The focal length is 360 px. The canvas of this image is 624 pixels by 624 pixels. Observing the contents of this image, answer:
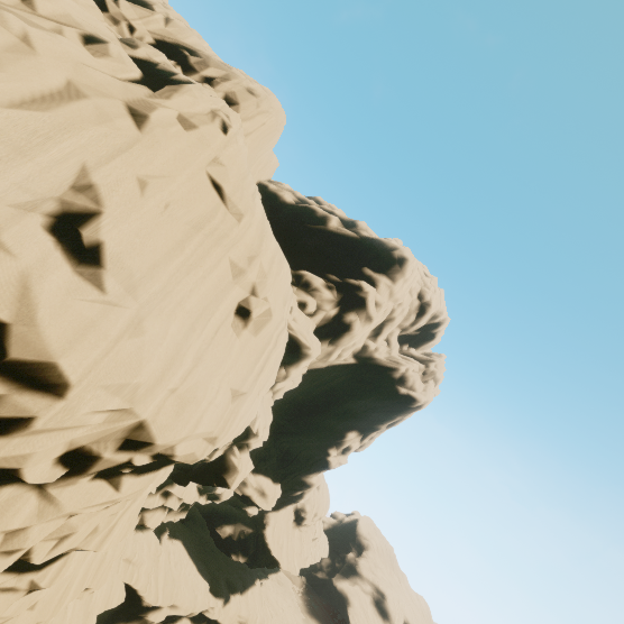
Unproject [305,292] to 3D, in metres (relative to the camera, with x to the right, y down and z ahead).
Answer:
(-0.40, -1.50, 26.59)

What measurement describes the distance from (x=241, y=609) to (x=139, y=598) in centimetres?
1747

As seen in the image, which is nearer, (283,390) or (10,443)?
(10,443)

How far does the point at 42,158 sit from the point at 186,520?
50.7 meters

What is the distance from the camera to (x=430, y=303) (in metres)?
37.9

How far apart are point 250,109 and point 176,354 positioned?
51.7ft

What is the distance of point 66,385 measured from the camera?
792cm

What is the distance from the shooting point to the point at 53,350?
775cm

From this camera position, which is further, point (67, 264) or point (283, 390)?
point (283, 390)

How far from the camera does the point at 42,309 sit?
7.84 meters

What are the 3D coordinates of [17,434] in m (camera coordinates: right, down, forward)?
(-5.92, 2.46, 7.63)

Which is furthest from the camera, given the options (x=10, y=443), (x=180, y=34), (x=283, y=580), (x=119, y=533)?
(x=283, y=580)

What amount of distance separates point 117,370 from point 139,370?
0.51 metres

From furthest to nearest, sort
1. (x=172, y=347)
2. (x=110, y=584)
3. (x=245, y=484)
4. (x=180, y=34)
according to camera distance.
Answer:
(x=245, y=484) > (x=110, y=584) > (x=180, y=34) > (x=172, y=347)

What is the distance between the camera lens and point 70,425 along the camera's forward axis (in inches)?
327

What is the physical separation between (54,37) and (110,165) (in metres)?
3.79

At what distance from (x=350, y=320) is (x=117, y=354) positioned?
21791 mm

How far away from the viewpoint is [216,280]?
11.7 m

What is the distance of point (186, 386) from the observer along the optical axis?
418 inches

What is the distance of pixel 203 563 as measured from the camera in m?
40.7

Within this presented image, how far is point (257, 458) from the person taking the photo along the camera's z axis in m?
37.8

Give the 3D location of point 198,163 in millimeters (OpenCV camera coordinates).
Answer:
(-3445, -4546, 10928)

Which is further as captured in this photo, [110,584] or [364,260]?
[364,260]
